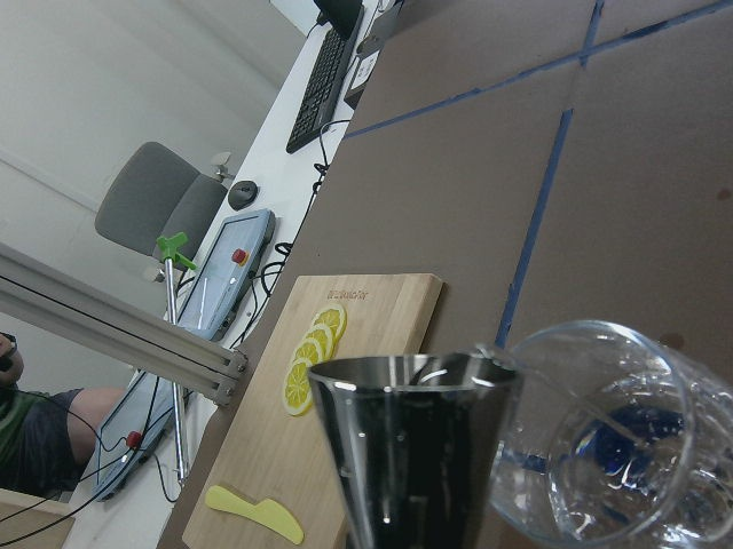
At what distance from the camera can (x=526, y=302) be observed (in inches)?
16.78

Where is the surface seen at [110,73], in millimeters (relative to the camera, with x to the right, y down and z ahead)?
(-1153, -917, 2388)

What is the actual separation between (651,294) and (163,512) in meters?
0.82

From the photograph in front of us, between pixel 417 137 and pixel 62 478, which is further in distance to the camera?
pixel 62 478

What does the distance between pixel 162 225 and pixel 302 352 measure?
1.83m

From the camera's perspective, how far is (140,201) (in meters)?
2.14

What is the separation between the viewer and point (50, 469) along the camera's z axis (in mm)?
1305

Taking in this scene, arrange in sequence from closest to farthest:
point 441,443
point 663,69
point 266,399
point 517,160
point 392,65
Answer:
point 441,443
point 663,69
point 517,160
point 266,399
point 392,65

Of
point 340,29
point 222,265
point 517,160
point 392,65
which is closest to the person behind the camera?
point 517,160

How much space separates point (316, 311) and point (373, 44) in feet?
2.18

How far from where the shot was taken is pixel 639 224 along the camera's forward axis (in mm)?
388

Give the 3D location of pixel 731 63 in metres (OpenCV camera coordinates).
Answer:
(0.273, -0.161, 0.397)

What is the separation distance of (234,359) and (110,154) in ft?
6.86

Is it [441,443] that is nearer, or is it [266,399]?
[441,443]

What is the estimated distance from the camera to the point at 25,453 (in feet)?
4.32

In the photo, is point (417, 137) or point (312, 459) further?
point (417, 137)

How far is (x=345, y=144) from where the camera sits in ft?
2.66

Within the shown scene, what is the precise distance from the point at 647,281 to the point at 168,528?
593 mm

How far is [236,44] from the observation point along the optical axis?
95.49 inches

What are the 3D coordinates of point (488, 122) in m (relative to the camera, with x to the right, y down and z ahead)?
(0.131, -0.167, 0.576)

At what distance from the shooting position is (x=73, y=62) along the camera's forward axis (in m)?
2.29

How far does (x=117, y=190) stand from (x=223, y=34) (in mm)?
877

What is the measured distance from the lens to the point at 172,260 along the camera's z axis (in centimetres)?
123.9
